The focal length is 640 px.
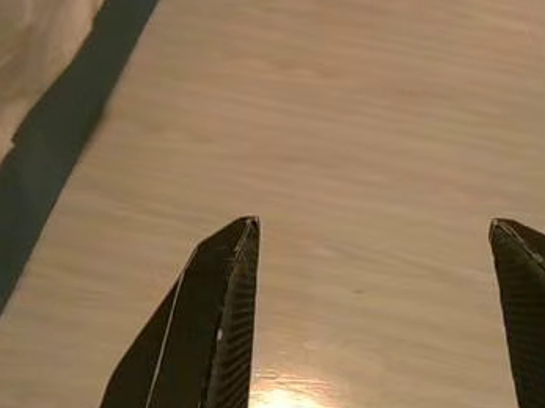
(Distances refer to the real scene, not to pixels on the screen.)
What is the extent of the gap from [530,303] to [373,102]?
0.973m

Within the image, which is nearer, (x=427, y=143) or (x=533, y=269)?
(x=533, y=269)

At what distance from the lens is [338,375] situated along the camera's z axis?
82.0cm

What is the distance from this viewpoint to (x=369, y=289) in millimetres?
874

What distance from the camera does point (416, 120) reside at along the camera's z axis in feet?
3.343

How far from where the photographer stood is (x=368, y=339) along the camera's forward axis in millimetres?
842

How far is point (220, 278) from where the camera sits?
8.9 cm

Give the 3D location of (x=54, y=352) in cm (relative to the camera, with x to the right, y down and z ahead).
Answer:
(-27.3, 18.5, 84.2)

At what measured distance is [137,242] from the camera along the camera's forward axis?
2.979 ft

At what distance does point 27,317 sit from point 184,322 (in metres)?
0.845

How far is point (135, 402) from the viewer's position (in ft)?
0.246

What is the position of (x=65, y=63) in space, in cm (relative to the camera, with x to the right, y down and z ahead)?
(-26.6, -18.2, 83.3)

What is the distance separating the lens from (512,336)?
0.340 feet

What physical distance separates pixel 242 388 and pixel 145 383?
0.016m

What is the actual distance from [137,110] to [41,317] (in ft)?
1.138

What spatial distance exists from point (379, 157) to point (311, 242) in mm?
182

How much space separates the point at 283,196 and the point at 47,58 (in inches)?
14.49

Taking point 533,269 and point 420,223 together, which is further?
point 420,223

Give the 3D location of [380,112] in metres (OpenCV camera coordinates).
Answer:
(0.176, -0.150, 1.026)

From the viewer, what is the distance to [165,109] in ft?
3.371
